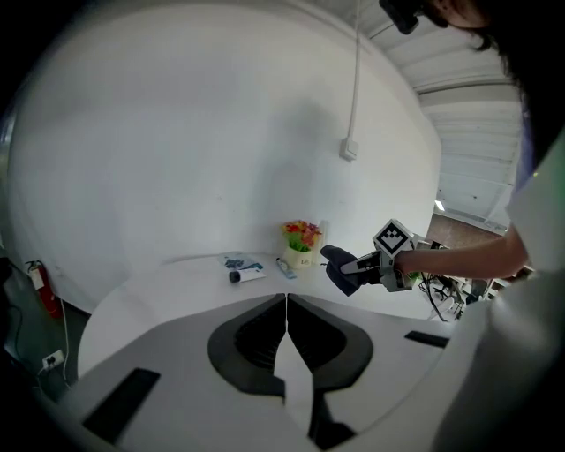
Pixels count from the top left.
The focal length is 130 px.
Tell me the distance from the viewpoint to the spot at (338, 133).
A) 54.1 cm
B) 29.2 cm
A

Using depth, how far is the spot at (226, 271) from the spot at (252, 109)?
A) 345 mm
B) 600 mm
B

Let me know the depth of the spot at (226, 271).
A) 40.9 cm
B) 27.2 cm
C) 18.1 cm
A

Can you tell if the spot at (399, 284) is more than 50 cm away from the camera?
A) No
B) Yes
A

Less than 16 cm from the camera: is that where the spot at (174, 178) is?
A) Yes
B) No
B

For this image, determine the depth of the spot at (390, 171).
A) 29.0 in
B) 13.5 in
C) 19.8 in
A

